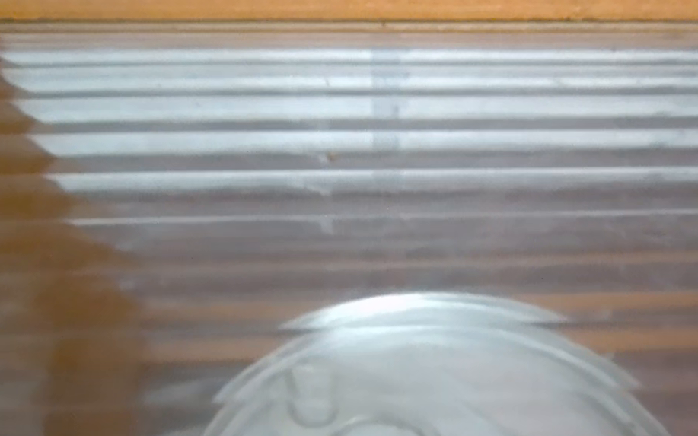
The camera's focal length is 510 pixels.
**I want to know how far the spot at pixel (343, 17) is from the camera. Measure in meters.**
About 0.126 m

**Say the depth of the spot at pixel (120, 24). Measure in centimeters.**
About 12.4 cm

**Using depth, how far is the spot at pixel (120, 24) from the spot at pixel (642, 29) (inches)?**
About 4.6 in

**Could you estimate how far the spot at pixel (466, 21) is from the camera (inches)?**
About 4.9 in

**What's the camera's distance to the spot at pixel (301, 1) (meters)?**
About 0.128 m

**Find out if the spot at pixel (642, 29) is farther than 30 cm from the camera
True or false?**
False

